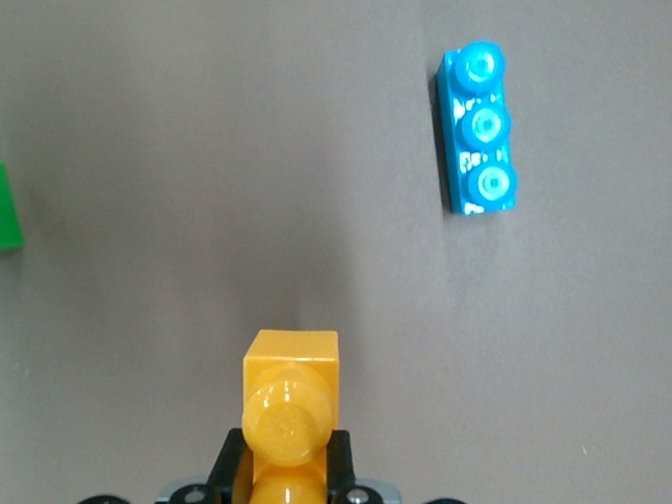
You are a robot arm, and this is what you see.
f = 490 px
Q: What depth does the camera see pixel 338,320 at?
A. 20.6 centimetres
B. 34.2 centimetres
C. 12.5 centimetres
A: B.
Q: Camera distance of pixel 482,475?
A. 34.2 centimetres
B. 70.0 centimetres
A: A.
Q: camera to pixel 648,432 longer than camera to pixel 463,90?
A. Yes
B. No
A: A.
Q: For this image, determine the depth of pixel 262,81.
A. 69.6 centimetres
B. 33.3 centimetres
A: B.
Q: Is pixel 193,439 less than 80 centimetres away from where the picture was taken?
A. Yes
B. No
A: A.
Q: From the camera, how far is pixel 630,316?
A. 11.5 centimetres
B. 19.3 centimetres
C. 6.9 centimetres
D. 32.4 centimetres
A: D.
